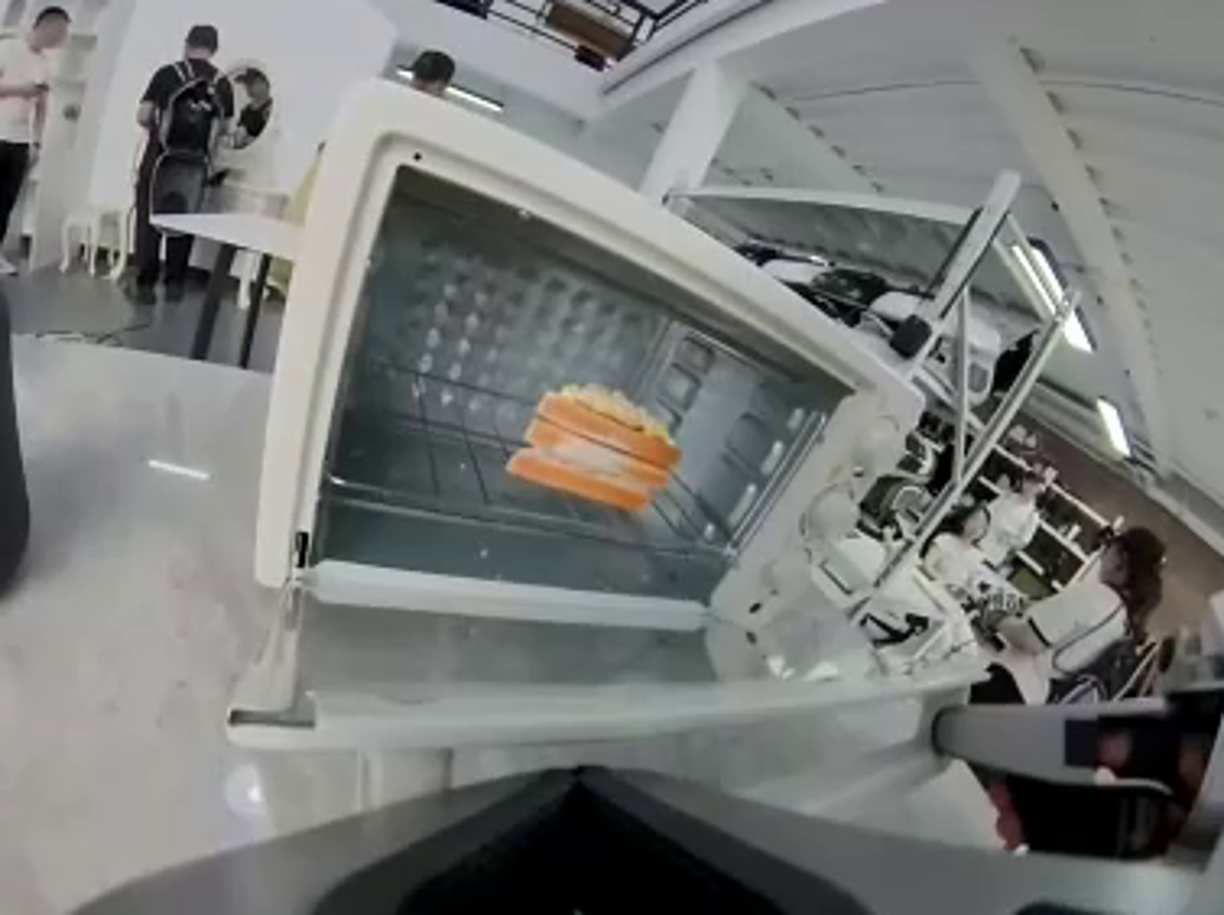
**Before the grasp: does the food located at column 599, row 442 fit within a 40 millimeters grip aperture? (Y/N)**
N.

